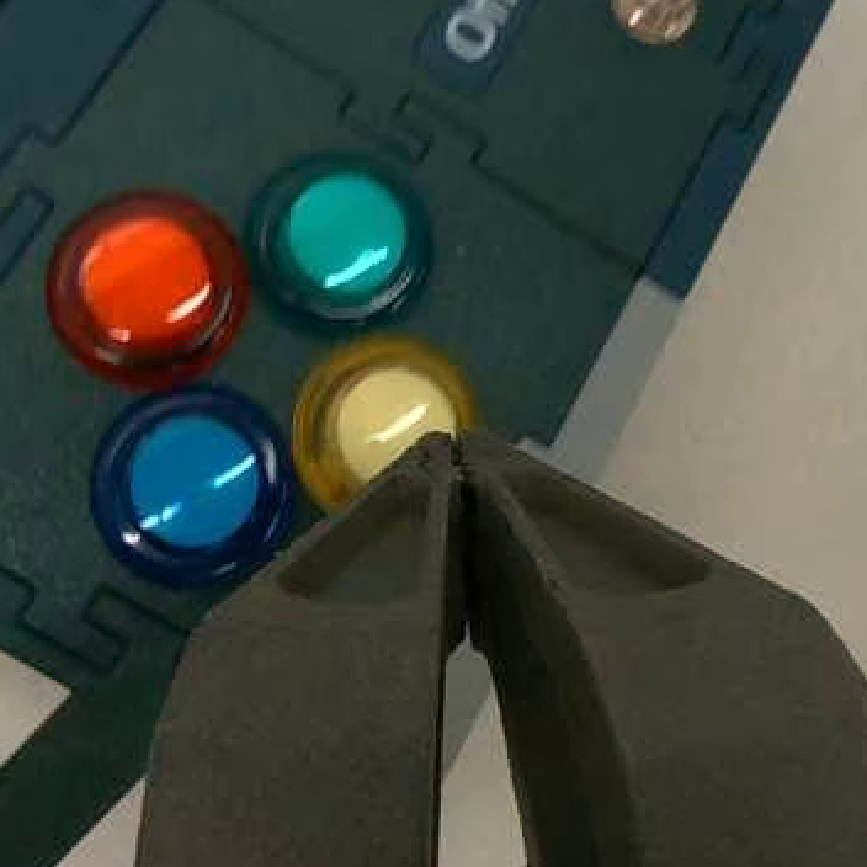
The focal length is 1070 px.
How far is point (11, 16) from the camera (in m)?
0.181
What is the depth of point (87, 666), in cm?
16.6
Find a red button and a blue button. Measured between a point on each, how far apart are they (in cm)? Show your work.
Red button: at (146, 286), depth ~ 17.0 cm
Blue button: at (193, 481), depth ~ 16.7 cm
Offset across the image ~ 3.2 cm
Depth offset = 17.0 - 16.7 = 0.3 cm
Distance = sqrt(offset across the image**2 + depth offset**2) = sqrt(3.2**2 + 0.3**2) = 3.2 cm
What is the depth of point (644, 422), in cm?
27.8
